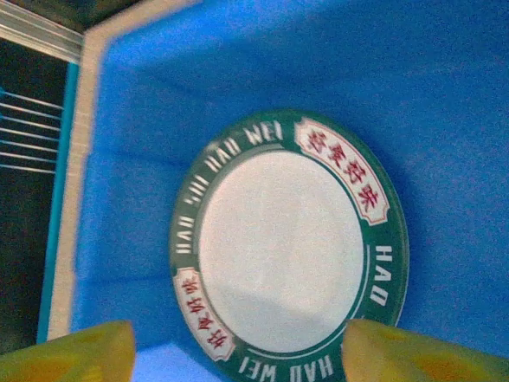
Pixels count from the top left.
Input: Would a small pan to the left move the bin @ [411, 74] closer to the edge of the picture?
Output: yes
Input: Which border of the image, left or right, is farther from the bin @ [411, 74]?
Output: left
